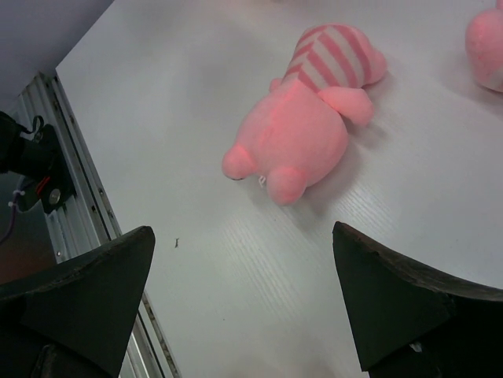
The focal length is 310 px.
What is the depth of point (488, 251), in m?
0.25
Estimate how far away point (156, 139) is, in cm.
47.3
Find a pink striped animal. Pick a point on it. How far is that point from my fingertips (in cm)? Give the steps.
Where the fingertips would meet: pixel (242, 231), depth: about 14.9 cm
Pink striped animal: pixel (291, 142), depth: about 28.7 cm
Ahead = object depth - fingertip depth = 28.7 - 14.9 = 13.8 cm
Right of the fingertips: about 4.0 cm
Down from the fingertips: about -6.4 cm
Straight-line distance = sqrt(ahead^2 + right^2 + down^2) = sqrt(13.8^2 + 4.0^2 + (-6.4)^2) = 15.7 cm
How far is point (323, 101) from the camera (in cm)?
29.9
